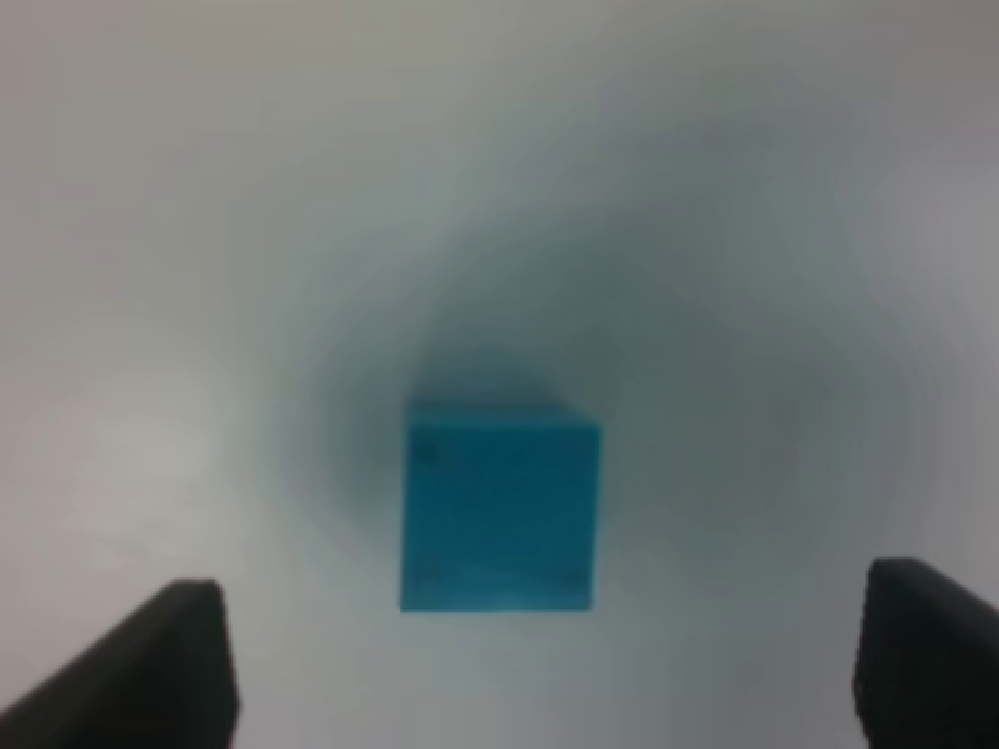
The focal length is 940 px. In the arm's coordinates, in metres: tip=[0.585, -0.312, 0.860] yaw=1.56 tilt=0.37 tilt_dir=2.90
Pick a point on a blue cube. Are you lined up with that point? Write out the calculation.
Blue cube: pixel (501, 476)
Where the gripper would land: (489, 523)
Error right in the image ≈ 0.003 m
Error up in the image ≈ 0.009 m
Image right, in the arm's axes = (cos(yaw), sin(yaw)) = (cos(1.56), sin(1.56)) = (0.011, 1.000)
Image up, in the arm's axes = (-sin(yaw), cos(yaw)) = (-1.000, 0.011)
Move = error right × image right + error up × image up = 0.003 × (0.011, 1.000) + 0.009 × (-1.000, 0.011) = (-0.009, 0.003) m
New position = tip + move = (0.585, -0.312) + (-0.009, 0.003) = (0.576, -0.309) m
Distance to move = √((-0.009)² + 0.003²) = 0.009 m
Lined up (within 0.02 m)? 0.009 < 0.02, so yes
